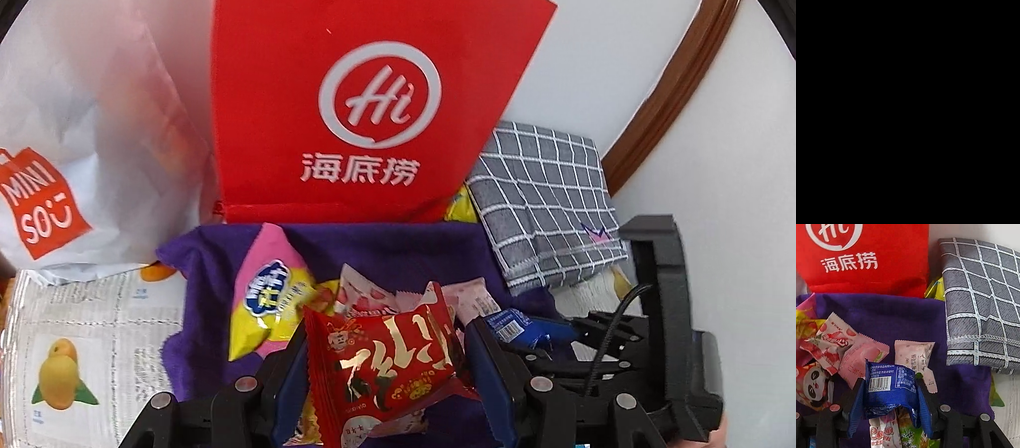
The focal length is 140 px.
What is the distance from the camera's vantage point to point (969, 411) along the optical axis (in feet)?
0.383

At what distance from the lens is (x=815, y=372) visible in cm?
12.9

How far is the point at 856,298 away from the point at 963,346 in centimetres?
16.9

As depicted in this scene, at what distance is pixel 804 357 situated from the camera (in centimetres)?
15.2

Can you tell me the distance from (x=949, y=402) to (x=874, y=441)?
0.093 metres

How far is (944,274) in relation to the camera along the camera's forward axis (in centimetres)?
18.4

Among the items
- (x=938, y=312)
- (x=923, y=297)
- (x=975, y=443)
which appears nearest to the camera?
(x=975, y=443)

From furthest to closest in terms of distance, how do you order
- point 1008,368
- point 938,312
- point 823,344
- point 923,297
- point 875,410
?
point 923,297, point 938,312, point 823,344, point 1008,368, point 875,410

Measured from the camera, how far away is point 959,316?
0.151m

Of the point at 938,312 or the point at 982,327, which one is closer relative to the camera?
the point at 982,327

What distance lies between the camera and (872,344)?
0.545ft

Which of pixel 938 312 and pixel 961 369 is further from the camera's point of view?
pixel 938 312

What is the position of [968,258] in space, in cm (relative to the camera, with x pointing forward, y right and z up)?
(19.3, 10.6, 13.2)

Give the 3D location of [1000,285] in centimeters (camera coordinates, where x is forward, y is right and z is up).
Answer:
(17.6, 15.1, 8.3)

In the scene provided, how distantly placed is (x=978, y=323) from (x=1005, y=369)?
0.081 meters

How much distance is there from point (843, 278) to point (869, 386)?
17.7 cm

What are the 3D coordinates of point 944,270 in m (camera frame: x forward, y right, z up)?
(0.186, 0.056, 0.098)

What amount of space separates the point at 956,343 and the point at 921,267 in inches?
4.18

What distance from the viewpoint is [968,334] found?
139mm

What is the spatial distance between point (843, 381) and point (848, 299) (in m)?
0.129

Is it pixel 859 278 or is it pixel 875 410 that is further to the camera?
pixel 859 278

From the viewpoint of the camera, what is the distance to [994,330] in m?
0.140

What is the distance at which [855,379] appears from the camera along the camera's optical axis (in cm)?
14.7
